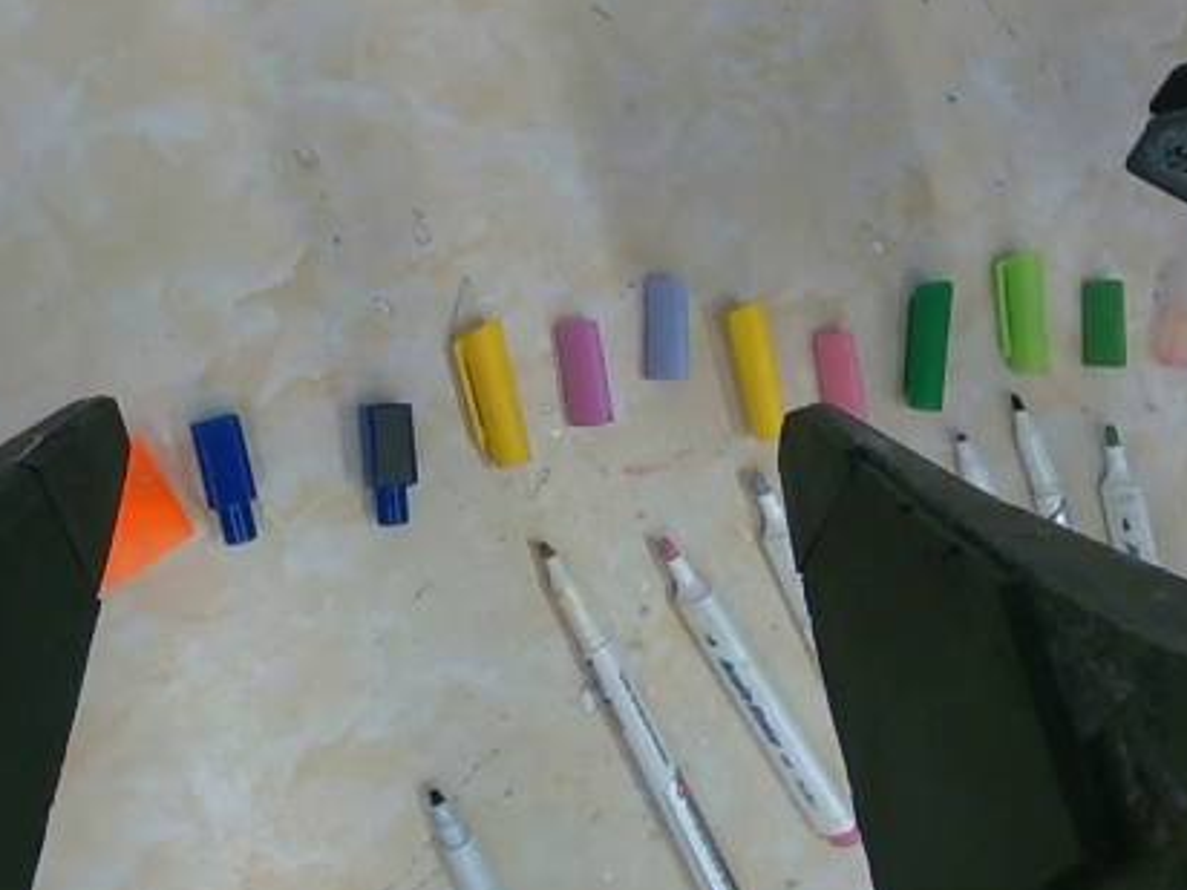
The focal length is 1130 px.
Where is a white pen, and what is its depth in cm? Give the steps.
Location: (744, 678)
Edge pixels: (658, 542), (848, 844)
Span in pixels = sqrt((848 - 658)**2 + (844 - 542)**2) = 357 px
Real span ~ 11.1 cm
Depth = focal length * real span / span in pixels = 1130 * 11.1 / 357 = 35.1 cm
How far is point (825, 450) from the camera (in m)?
0.131
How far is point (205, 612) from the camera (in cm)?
30.0
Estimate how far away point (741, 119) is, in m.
0.361
